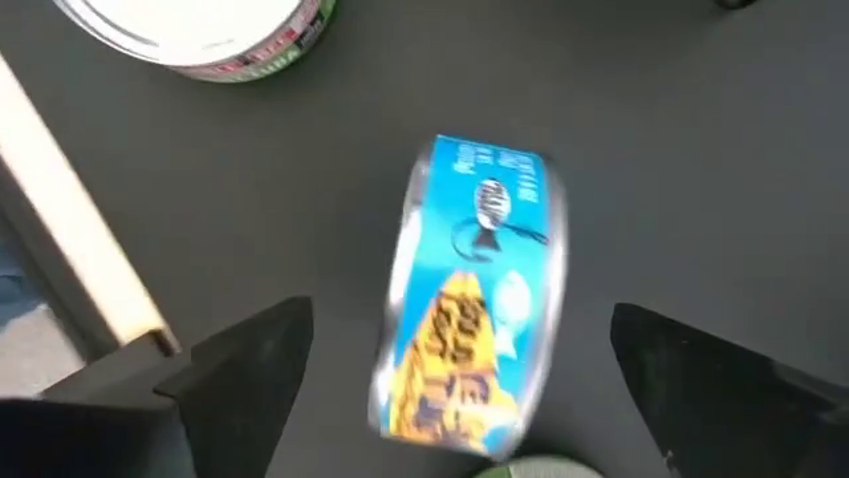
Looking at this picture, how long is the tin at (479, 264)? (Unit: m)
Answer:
about 0.070 m
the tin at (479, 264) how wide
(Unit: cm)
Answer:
about 3.5 cm
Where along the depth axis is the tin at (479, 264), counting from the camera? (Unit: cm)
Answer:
about 8.6 cm
